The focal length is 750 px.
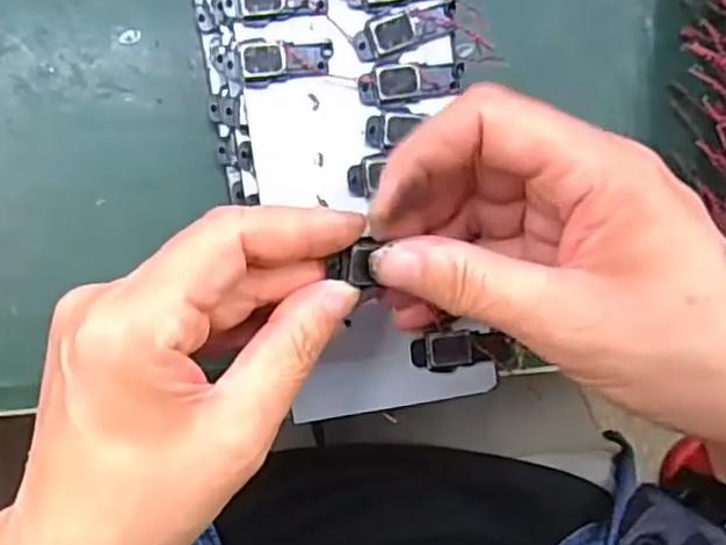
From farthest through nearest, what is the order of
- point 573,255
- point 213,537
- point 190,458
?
point 213,537, point 573,255, point 190,458

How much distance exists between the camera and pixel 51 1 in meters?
0.29

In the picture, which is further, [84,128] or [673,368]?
[84,128]

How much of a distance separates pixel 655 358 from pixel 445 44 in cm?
14.8

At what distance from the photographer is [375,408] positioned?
28.6cm

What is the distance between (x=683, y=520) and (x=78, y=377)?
0.19m

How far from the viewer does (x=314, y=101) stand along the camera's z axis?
0.29 metres

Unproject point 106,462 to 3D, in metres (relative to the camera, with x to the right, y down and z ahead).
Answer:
(-0.067, 0.050, 0.187)

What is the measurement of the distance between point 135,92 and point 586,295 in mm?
195

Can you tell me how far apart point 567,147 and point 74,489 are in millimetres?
161

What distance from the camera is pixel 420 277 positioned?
0.23 m

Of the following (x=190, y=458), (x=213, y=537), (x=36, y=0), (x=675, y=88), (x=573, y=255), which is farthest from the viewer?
(x=213, y=537)

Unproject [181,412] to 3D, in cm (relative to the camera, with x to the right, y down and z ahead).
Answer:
(-4.9, 3.8, 19.6)

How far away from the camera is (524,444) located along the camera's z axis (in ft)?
1.49

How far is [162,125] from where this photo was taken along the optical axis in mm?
302

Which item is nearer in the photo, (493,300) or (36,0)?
(493,300)

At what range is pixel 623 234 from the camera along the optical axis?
0.21m

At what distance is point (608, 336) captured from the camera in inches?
8.22

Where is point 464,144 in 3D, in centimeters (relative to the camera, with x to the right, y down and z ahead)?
(2.8, -3.6, 21.9)

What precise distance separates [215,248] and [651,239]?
0.12 m

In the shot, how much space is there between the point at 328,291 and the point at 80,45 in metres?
0.16

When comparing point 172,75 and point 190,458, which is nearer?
point 190,458

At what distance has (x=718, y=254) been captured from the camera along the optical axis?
0.21 metres
